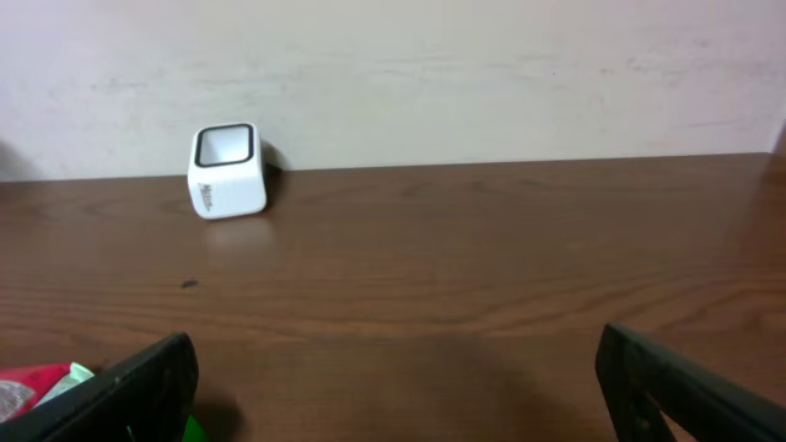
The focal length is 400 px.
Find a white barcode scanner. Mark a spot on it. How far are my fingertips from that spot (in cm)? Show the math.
Where the fingertips would meet: pixel (388, 365), depth ~ 9.5 cm
White barcode scanner: pixel (227, 165), depth ~ 47.9 cm
Forward = object depth - fingertip depth = 47.9 - 9.5 = 38.4 cm
Right of the fingertips ~ -19.5 cm
Down from the fingertips ~ -10.0 cm
Total distance = sqrt(forward**2 + right**2 + down**2) = sqrt(38.4**2 + (-19.5)**2 + (-10.0)**2) = 44.2 cm
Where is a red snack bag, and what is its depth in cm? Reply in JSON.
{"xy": [26, 382], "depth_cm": 26.1}
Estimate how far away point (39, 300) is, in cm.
37.9
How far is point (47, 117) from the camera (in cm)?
58.5
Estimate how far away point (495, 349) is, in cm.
29.7
